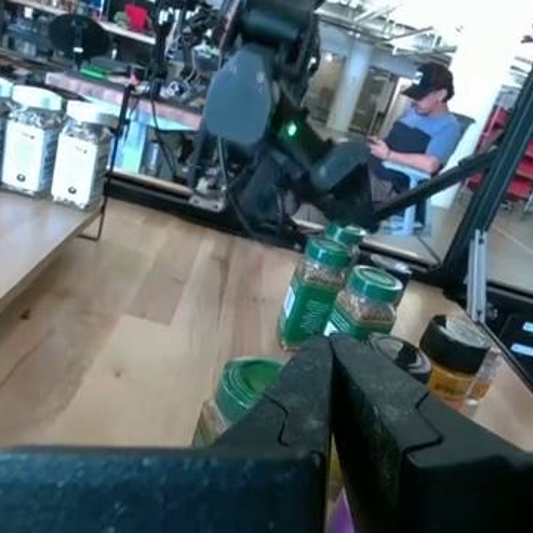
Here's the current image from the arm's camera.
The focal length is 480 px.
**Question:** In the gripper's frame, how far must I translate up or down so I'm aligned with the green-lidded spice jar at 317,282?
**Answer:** 0.108m down

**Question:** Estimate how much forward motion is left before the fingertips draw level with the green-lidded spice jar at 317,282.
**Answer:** 0.320m

